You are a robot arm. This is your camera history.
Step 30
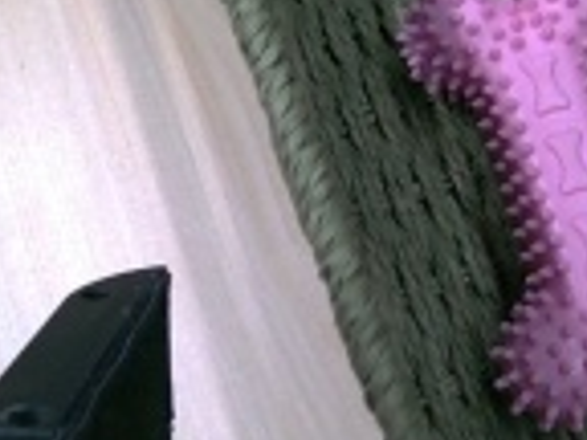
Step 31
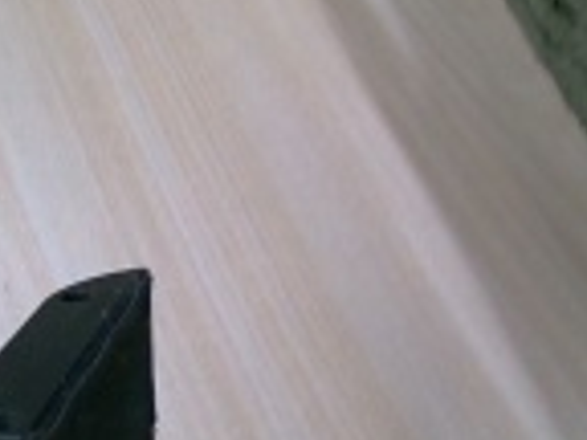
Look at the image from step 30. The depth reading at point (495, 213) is 0.236 m.
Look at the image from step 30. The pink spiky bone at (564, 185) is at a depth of 0.205 m.
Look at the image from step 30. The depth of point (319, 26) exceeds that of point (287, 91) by 0.131 m.
